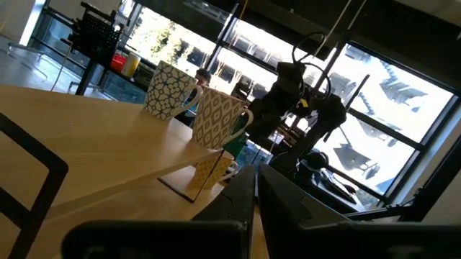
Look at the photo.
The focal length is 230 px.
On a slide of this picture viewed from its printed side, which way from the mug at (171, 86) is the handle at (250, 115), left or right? right
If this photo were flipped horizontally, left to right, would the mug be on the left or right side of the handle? right
